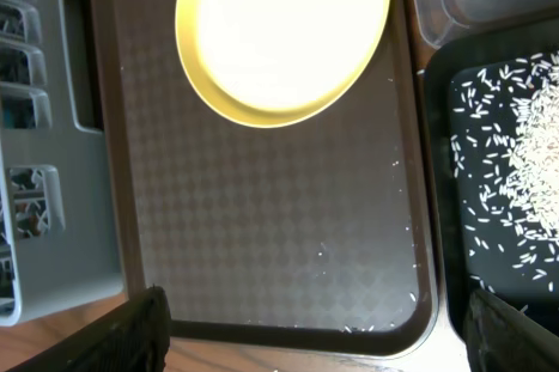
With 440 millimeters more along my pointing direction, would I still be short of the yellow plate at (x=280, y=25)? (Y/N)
N

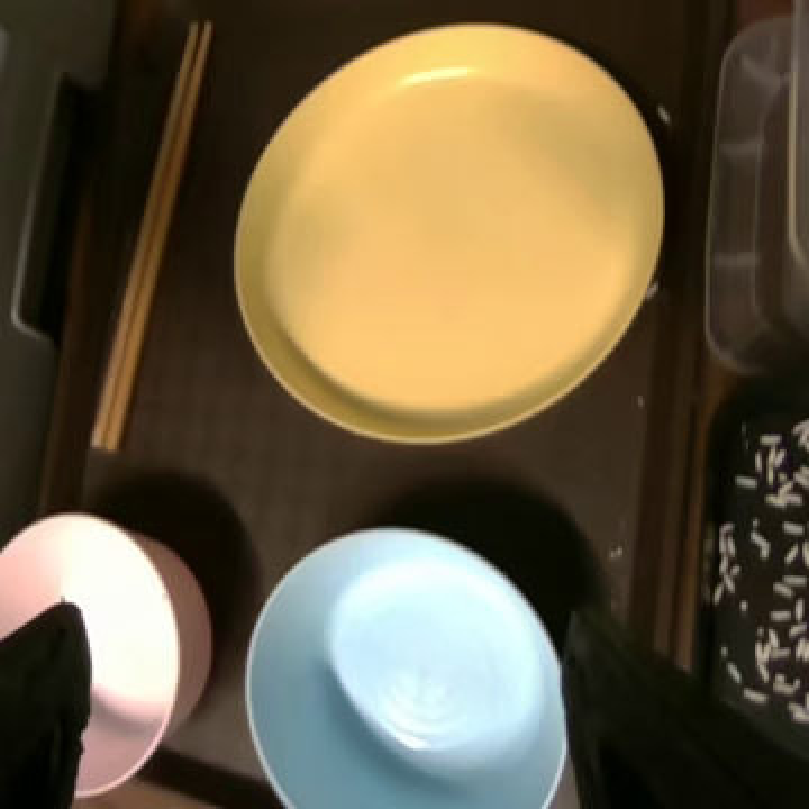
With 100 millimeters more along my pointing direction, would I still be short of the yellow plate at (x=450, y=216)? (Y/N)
Y

